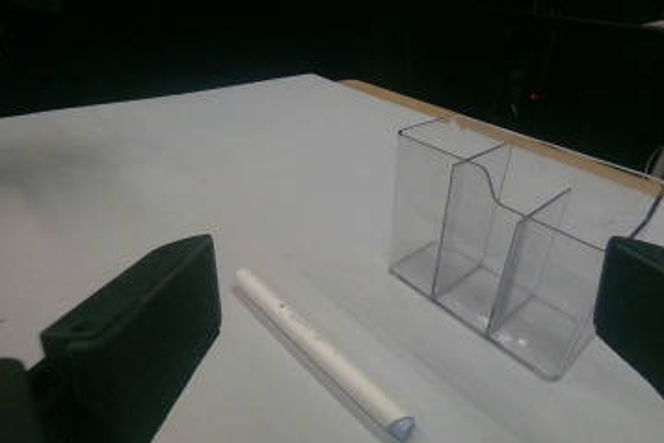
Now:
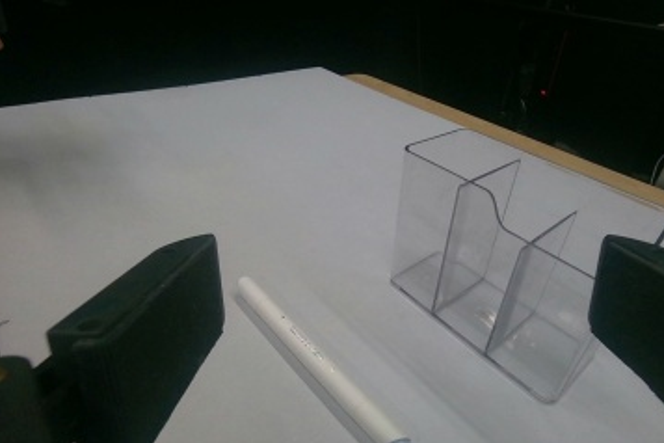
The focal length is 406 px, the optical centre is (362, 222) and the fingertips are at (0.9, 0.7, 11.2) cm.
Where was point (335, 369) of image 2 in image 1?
[336, 353]
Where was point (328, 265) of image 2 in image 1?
[325, 257]
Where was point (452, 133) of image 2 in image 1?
[445, 118]
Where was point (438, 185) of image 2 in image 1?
[433, 165]
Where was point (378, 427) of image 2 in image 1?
[381, 407]
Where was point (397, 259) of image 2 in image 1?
[394, 248]
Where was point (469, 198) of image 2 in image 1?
[464, 176]
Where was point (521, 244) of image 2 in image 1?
[518, 218]
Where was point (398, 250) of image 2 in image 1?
[396, 239]
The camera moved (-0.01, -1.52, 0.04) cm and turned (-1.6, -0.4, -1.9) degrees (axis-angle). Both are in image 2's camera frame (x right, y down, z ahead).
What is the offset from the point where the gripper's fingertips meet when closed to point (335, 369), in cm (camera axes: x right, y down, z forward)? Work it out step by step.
Match in image 1: (336, 353)
Lens distortion: small
Corrected for the turn = (336, 353) rotated by (1.6, 0.4, 1.9) degrees = (335, 340)
Disparity in y = 340 − 369 = -29 px
Pixels from centre = 340 − 222 = 118 px
Depth = (focal length × move down − pixels from centre × move ahead) ÷ disparity = (406 × (-1.52) − 118 × 0.04) ÷ (-29) = (-617.12 − 4.72) ÷ (-29) = -621.84 ÷ (-29) = 21.4 cm
Right of the camera = (x − centre x) × depth ÷ focal length = (335 − 362) × 21.4 ÷ 406 = -1.4 cm
Down from the camera = (y − centre y) × depth ÷ focal length = (369 − 222) × 21.4 ÷ 406 = 7.7 cm
Offset = (right, down, depth) − fingertips = (-1.4, 7.7, 21.4) − (0.9, 0.7, 11.2) = (-2.3, 7.0, 10.2) cm
Is that point where the fingertips would close? no
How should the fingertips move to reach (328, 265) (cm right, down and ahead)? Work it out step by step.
Match in image 1: (325, 257)
Lens distortion: small
Corrected for the turn = (325, 257) rotated by (1.6, 0.4, 1.9) degrees = (327, 244)
Disparity in y = 244 − 265 = -21 px
Pixels from centre = 244 − 222 = 22 px
Depth = (focal length × move down − pixels from centre × move ahead) ÷ disparity = (406 × (-1.52) − 22 × 0.04) ÷ (-21) = (-617.12 − 0.88) ÷ (-21) = -618 ÷ (-21) = 29.4 cm
Right of the camera = (x − centre x) × depth ÷ focal length = (328 − 362) × 29.4 ÷ 406 = -2.5 cm
Down from the camera = (y − centre y) × depth ÷ focal length = (265 − 222) × 29.4 ÷ 406 = 3.1 cm
Offset = (right, down, depth) − fingertips = (-2.5, 3.1, 29.4) − (0.9, 0.7, 11.2) = (-3.4, 2.4, 18.2) cm
Is that point where the fingertips would close? no
